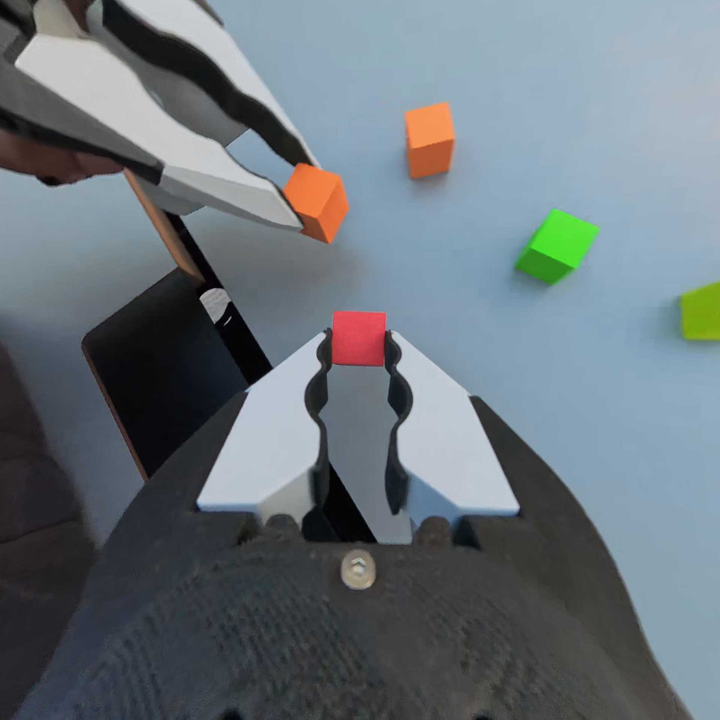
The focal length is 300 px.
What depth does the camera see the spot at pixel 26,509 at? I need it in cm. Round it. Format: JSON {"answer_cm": 18}
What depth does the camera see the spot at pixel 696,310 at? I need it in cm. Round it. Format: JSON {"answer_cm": 16}
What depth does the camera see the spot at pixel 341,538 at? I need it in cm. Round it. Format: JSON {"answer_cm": 18}
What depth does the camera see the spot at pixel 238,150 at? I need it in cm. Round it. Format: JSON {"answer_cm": 23}
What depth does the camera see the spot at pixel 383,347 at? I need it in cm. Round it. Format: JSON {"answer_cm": 14}
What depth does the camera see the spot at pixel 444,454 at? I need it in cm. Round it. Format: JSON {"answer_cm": 7}
